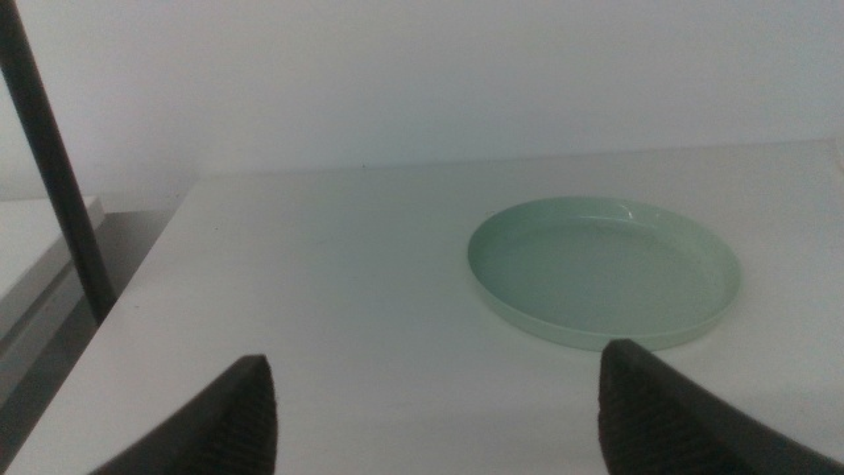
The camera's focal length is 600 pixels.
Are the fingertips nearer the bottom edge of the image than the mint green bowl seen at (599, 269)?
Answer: Yes.
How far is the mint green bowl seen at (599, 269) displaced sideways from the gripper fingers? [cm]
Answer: Right: 12.6 cm.
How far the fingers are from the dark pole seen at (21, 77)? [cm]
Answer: 35.0 cm.
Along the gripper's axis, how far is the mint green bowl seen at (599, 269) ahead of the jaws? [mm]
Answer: 295 mm.
